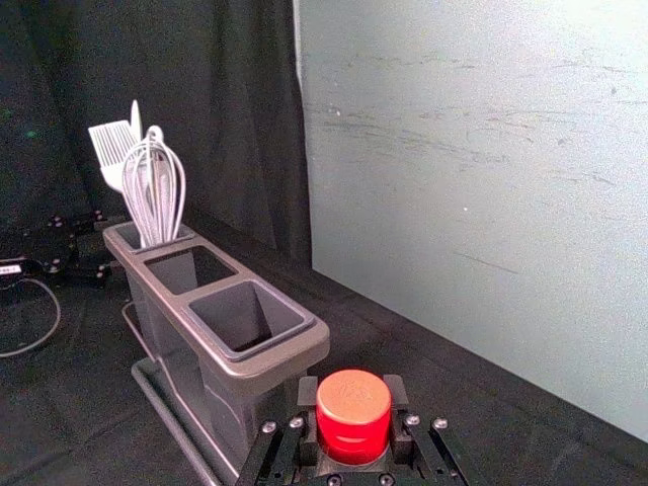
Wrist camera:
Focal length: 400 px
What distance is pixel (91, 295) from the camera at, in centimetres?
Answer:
54.6 centimetres.
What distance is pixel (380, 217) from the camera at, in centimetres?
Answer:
87.6 centimetres.
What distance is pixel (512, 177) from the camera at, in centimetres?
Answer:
63.9 centimetres.
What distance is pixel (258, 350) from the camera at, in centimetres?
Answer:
19.4 centimetres.
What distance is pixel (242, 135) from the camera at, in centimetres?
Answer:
94.6 centimetres.
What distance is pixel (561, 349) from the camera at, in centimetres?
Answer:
66.6 centimetres.
